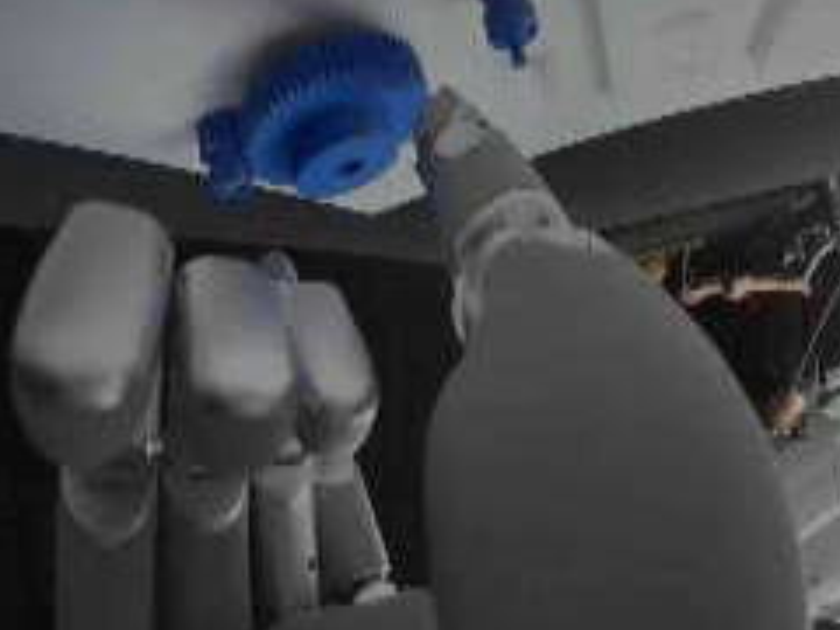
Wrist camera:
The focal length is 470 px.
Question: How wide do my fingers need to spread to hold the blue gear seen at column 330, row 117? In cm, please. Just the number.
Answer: 4.1

